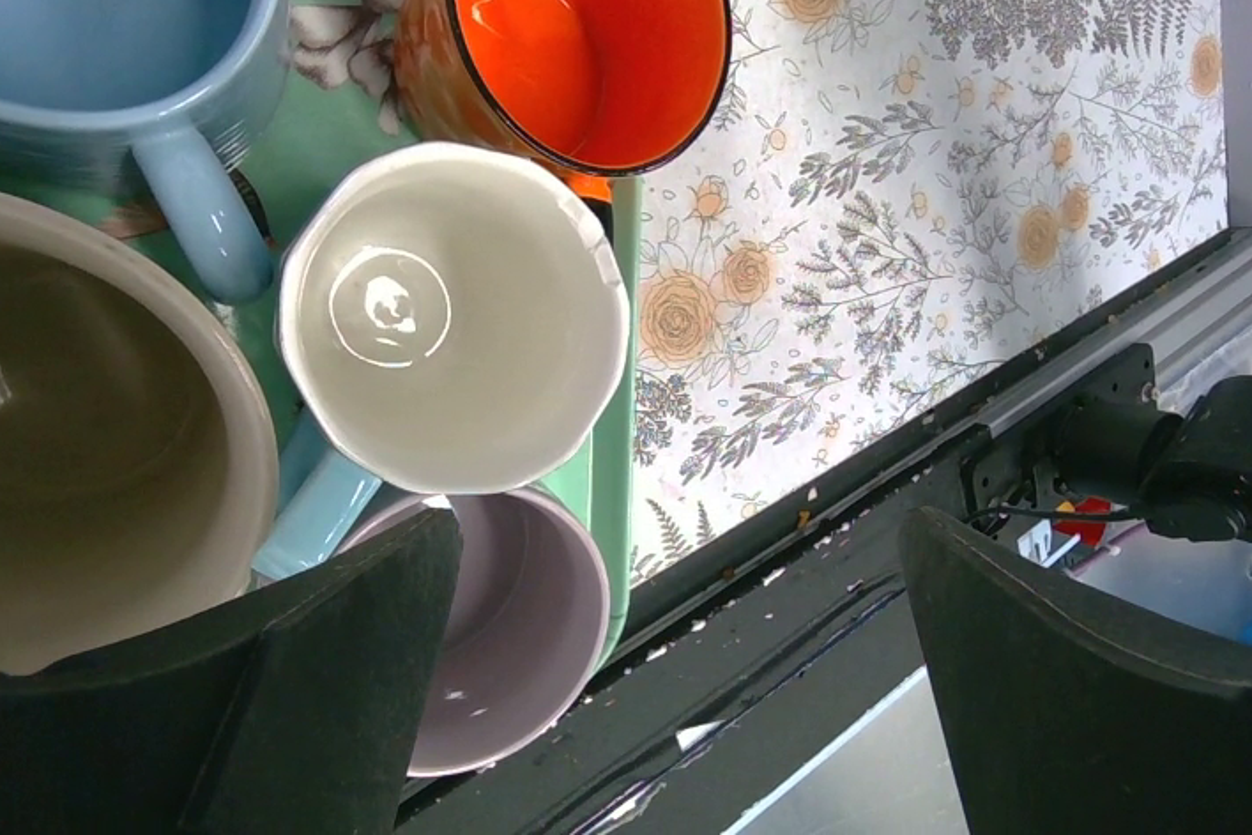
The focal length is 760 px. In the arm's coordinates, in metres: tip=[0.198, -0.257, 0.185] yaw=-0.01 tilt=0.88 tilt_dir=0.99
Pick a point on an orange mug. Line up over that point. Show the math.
Orange mug: at (568, 75)
Spot straight below the gripper: (567, 460)
Error right in the image ≈ 0.048 m
Error up in the image ≈ 0.124 m
Image right, in the arm's axes = (cos(yaw), sin(yaw)) = (cos(-0.01), sin(-0.01)) = (1.000, -0.010)
Image up, in the arm's axes = (-sin(yaw), cos(yaw)) = (0.010, 1.000)
Move = error right × image right + error up × image up = 0.048 × (1.000, -0.010) + 0.124 × (0.010, 1.000) = (0.049, 0.124) m
New position = tip + move = (0.198, -0.257) + (0.049, 0.124) = (0.247, -0.133) m
Length of the move = √(0.049² + 0.124²) = 0.133 m
Already lined up (within 0.02 m)? 0.133 ≥ 0.02, so no
